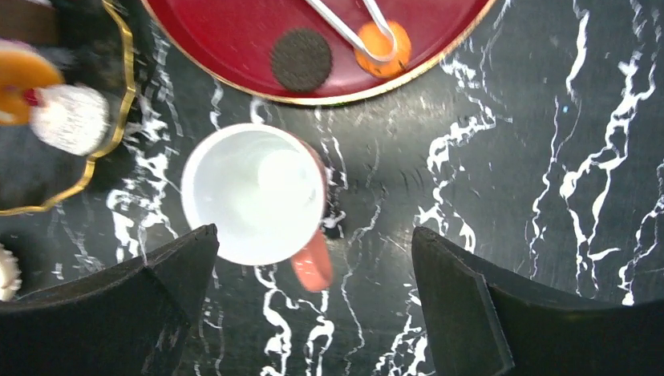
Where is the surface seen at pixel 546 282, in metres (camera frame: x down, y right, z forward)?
(0.079, 0.180, 0.289)

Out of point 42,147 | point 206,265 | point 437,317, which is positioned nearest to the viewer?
point 437,317

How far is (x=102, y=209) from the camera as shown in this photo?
0.320 m

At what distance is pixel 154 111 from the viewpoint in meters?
0.303

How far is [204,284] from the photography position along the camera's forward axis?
134mm

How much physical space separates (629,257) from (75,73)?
49.2 centimetres

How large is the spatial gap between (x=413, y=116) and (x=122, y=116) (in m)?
0.229

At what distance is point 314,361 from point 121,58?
31.8 cm

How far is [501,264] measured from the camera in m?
0.291

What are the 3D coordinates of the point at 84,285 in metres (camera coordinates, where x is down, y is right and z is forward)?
(0.023, -0.059, 0.082)

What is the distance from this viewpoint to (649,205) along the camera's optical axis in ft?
0.898

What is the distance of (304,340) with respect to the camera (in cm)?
31.7

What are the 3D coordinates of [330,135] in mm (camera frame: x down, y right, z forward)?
(-43, -1, 291)

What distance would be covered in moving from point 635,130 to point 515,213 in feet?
0.356

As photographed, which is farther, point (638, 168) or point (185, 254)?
point (638, 168)

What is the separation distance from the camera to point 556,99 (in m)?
0.271

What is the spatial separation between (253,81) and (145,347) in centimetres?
23.3

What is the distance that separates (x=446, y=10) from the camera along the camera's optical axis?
266 millimetres

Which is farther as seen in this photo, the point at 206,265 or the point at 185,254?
the point at 206,265

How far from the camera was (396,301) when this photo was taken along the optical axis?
30.4cm

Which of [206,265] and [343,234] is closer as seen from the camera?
[206,265]

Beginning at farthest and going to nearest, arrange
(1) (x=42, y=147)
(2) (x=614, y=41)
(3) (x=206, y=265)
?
(1) (x=42, y=147) > (2) (x=614, y=41) > (3) (x=206, y=265)

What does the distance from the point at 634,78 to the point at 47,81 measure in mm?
455
